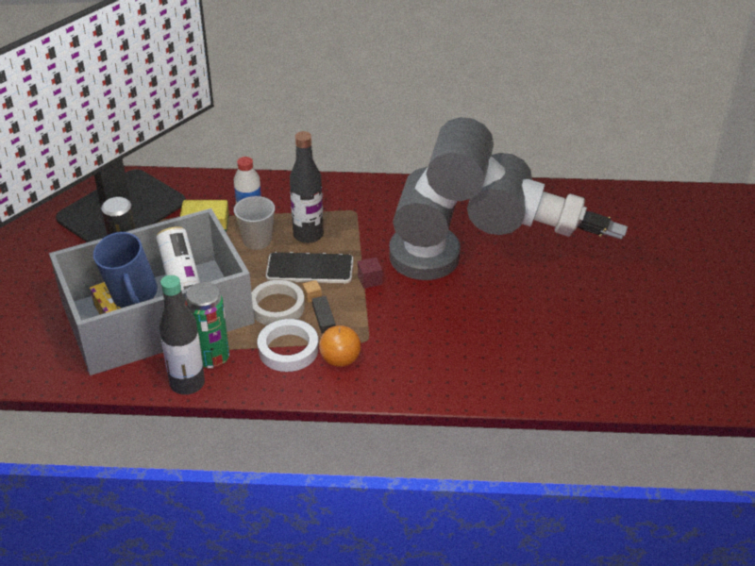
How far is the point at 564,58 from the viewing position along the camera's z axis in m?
4.281

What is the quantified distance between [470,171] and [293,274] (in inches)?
15.86

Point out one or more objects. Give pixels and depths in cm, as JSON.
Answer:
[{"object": "cube", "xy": [311, 291], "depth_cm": 202.6}, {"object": "block", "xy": [369, 273], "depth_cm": 205.0}]

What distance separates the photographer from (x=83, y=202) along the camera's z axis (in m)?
2.245

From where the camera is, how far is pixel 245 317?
6.507 feet

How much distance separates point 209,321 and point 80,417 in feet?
4.076

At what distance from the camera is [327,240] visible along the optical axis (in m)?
2.175

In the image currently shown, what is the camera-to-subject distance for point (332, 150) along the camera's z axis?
383.2 centimetres

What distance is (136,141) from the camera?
2180 mm

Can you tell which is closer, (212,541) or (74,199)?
(212,541)

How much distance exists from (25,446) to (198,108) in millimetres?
1116

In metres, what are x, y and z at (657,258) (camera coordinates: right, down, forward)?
(0.537, -0.048, 2.138)

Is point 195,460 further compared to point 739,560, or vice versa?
point 195,460

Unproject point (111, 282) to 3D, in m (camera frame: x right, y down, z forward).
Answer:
(-0.451, -0.001, 1.894)

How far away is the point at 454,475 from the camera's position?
2797 millimetres

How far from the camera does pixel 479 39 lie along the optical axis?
4.390m

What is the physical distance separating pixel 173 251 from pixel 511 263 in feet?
2.104

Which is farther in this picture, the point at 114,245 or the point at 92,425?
the point at 92,425
